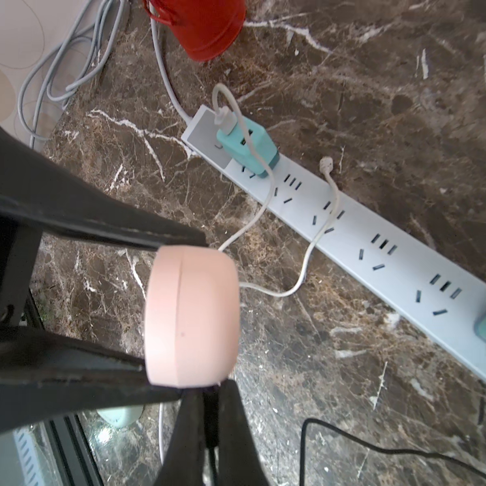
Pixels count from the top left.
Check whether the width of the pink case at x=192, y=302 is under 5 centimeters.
Yes.

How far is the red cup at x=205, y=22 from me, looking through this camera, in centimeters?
30.9

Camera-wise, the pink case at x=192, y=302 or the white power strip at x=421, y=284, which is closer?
pink case

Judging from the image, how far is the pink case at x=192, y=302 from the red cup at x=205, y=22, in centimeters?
34.4

